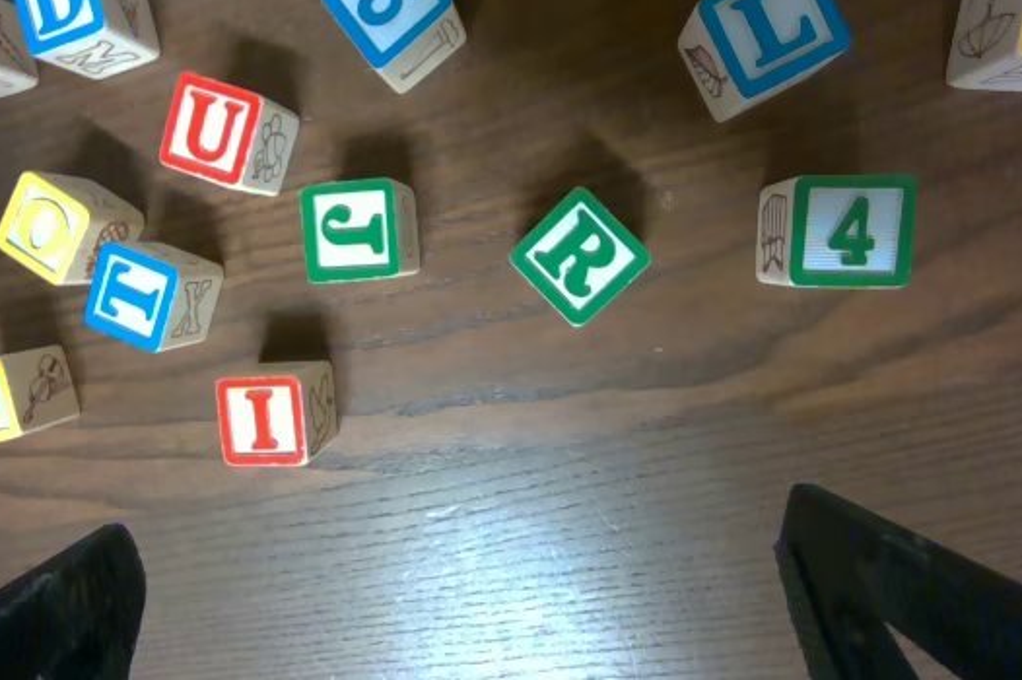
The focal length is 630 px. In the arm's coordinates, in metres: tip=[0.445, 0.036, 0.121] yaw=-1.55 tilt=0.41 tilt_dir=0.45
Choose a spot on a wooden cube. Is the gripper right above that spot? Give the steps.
Wooden cube: pixel (278, 401)
Where the gripper would land: (505, 407)
Error right in the picture ≈ -0.070 m
Error up in the picture ≈ 0.004 m
Picture right, in the arm's axes = (cos(yaw), sin(yaw)) = (cos(-1.55), sin(-1.55)) = (0.021, -1.000)
Picture up, in the arm's axes = (-sin(yaw), cos(yaw)) = (1.000, 0.021)
Move = error right × picture right + error up × picture up = -0.070 × (0.021, -1.000) + 0.004 × (1.000, 0.021) = (0.003, 0.070) m
Goal = tip + move = (0.445, 0.036) + (0.003, 0.070) = (0.448, 0.106) m
Distance to move = √(0.003² + 0.070²) = 0.070 m
Lined up (within 0.02 m)? 0.070 ≥ 0.02, so no
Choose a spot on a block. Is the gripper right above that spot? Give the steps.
Block: pixel (581, 259)
Where the gripper would land: (505, 407)
Error right in the picture ≈ 0.024 m
Error up in the picture ≈ 0.050 m
Picture right, in the arm's axes = (cos(yaw), sin(yaw)) = (cos(-1.55), sin(-1.55)) = (0.021, -1.000)
Picture up, in the arm's axes = (-sin(yaw), cos(yaw)) = (1.000, 0.021)
Move = error right × picture right + error up × picture up = 0.024 × (0.021, -1.000) + 0.050 × (1.000, 0.021) = (0.051, -0.023) m
Goal = tip + move = (0.445, 0.036) + (0.051, -0.023) = (0.496, 0.013) m
Distance to move = √(0.051² + (-0.023)²) = 0.056 m
Lined up (within 0.02 m)? 0.056 ≥ 0.02, so no
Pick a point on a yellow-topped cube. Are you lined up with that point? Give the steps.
Yellow-topped cube: pixel (67, 214)
Where the gripper would land: (505, 407)
Error right in the picture ≈ -0.145 m
Error up in the picture ≈ 0.066 m
Picture right, in the arm's axes = (cos(yaw), sin(yaw)) = (cos(-1.55), sin(-1.55)) = (0.021, -1.000)
Picture up, in the arm's axes = (-sin(yaw), cos(yaw)) = (1.000, 0.021)
Move = error right × picture right + error up × picture up = -0.145 × (0.021, -1.000) + 0.066 × (1.000, 0.021) = (0.063, 0.146) m
Goal = tip + move = (0.445, 0.036) + (0.063, 0.146) = (0.508, 0.182) m
Distance to move = √(0.063² + 0.146²) = 0.159 m
Lined up (within 0.02 m)? 0.159 ≥ 0.02, so no
